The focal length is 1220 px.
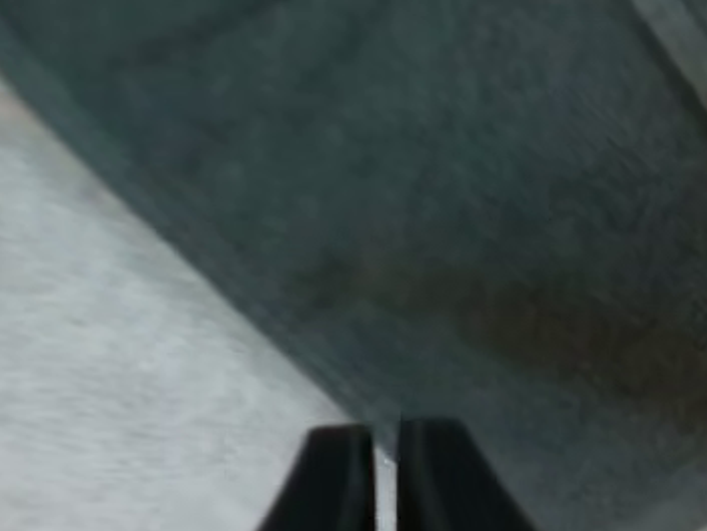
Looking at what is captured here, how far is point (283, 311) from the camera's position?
30.1 centimetres

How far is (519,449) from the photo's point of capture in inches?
11.52

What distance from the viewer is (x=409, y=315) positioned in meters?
0.293

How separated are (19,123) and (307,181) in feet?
0.261

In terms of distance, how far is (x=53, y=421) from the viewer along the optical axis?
1.048 feet

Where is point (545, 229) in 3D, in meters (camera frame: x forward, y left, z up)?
(0.282, -0.044, 0.008)

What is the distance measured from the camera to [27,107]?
1.024 feet

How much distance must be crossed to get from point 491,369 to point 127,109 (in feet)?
0.365

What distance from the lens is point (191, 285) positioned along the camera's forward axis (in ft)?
1.004

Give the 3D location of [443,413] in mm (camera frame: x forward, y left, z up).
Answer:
(295, -22, -36)

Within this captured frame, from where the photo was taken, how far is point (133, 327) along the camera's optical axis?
0.311m

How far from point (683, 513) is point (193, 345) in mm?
123

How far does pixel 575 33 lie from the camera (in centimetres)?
27.6

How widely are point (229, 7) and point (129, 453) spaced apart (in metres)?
0.116

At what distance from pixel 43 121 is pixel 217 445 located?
9.4 centimetres

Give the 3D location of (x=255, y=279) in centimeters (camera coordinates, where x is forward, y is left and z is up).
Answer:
(30.2, 2.4, -0.3)

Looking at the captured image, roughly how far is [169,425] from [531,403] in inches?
3.60

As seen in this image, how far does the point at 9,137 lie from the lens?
31.4cm
